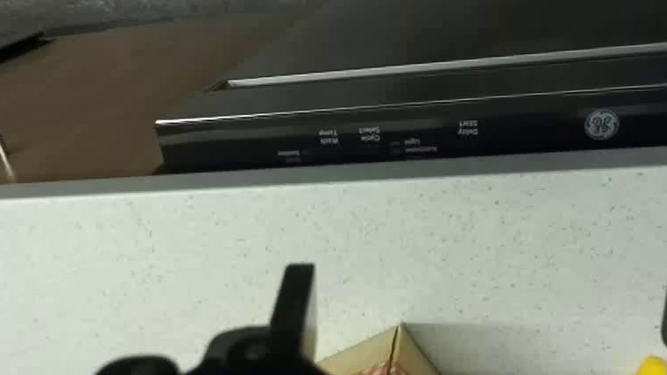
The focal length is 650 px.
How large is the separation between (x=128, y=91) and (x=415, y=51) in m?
0.349

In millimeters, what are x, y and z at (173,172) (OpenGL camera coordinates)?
(-123, 12, -508)

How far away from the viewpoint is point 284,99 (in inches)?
20.69

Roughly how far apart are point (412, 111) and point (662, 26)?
10.43 inches

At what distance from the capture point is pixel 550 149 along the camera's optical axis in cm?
43.3

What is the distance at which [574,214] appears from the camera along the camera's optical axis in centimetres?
38.8

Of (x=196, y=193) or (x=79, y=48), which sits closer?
(x=196, y=193)

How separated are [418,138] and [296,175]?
9.0cm

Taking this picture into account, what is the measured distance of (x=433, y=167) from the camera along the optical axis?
409 millimetres

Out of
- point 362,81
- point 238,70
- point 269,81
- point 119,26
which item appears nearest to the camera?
point 362,81

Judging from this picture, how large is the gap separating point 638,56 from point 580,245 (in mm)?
175

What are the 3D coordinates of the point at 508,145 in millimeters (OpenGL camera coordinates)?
(119, 29, -439)

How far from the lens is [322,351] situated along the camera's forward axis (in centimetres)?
47.9

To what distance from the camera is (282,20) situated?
105.7 cm

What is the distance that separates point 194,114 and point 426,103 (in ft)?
0.597

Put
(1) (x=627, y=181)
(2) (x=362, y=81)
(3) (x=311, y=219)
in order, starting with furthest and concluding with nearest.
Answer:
(2) (x=362, y=81) → (3) (x=311, y=219) → (1) (x=627, y=181)

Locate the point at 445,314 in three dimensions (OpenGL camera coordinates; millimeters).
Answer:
(77, -87, -441)

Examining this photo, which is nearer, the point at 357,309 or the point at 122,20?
the point at 357,309

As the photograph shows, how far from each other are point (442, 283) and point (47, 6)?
52.29 inches

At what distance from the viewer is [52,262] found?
498mm

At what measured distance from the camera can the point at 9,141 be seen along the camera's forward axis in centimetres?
65.4

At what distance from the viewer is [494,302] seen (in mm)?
427

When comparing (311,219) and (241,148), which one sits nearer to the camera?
(311,219)
